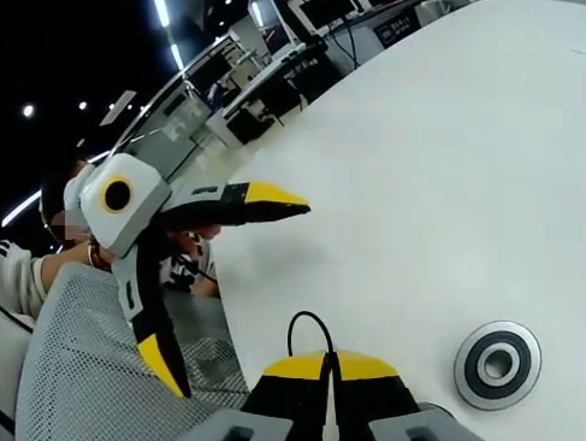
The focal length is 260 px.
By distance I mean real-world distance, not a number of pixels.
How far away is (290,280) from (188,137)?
524.3 cm

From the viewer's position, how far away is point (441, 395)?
0.088 meters

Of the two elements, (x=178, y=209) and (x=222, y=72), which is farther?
(x=222, y=72)

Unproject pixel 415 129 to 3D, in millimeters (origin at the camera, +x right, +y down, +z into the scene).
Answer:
(125, -97, 233)

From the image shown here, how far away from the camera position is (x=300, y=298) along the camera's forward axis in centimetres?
19.4

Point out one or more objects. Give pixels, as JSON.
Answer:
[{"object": "black rubber ring", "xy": [309, 331]}]

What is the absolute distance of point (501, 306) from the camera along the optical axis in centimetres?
9.4

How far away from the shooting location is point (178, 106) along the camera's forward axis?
4.425 m

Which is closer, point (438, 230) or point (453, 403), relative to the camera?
point (453, 403)

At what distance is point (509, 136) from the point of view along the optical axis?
146 mm

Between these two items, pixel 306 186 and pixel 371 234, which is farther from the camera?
pixel 306 186

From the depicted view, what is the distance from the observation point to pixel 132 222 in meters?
0.179

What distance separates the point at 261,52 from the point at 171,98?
201.4 centimetres

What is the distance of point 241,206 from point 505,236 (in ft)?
0.590

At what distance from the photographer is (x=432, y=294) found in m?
0.127

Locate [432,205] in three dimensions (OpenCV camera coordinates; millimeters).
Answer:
(101, -12, 165)

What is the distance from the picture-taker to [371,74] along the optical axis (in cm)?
43.3

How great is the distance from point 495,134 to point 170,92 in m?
5.566
